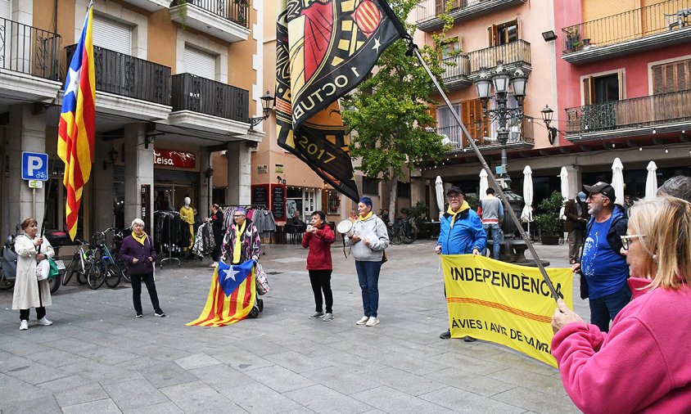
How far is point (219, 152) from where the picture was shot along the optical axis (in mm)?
24875

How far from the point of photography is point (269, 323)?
7.69 meters

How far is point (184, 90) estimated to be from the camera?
52.2 ft

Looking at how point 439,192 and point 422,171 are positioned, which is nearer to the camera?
point 439,192

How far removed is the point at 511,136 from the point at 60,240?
20.3 meters

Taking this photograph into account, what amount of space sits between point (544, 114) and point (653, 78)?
4.63 m

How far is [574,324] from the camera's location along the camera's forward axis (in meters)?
1.97

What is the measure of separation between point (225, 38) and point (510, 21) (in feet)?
49.9

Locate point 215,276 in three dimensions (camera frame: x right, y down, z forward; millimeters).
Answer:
(-2122, 1132, 8281)

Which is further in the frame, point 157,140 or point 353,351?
point 157,140

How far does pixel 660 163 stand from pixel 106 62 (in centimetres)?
2209

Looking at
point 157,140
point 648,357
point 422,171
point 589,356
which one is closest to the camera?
point 648,357

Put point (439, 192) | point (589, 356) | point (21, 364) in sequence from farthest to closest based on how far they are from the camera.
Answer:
point (439, 192), point (21, 364), point (589, 356)

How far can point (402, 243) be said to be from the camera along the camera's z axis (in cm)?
2397

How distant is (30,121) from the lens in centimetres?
1265

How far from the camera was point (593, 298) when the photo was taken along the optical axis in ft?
15.3

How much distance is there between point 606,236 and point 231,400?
3670 millimetres

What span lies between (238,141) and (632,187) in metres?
17.9

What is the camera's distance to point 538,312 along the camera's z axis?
513 centimetres

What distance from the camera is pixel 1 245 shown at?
14.7 meters

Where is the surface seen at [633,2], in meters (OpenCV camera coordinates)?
(12.39, -8.79, 21.80)

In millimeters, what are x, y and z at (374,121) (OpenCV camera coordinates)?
(1367, -4024, 23812)

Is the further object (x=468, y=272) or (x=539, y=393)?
(x=468, y=272)
